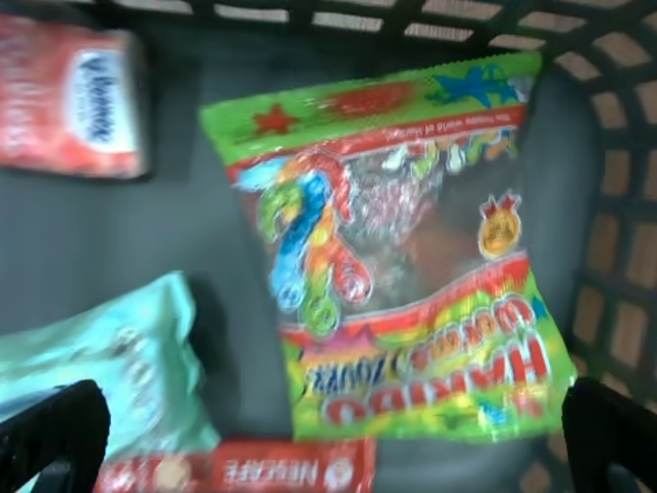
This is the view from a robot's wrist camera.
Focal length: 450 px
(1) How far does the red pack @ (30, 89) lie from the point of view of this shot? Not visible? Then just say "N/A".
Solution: 16.2 cm
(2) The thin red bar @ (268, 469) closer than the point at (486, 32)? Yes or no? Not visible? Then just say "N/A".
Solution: no
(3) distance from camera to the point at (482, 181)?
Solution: 19.5 cm
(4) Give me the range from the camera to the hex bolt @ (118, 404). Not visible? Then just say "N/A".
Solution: N/A
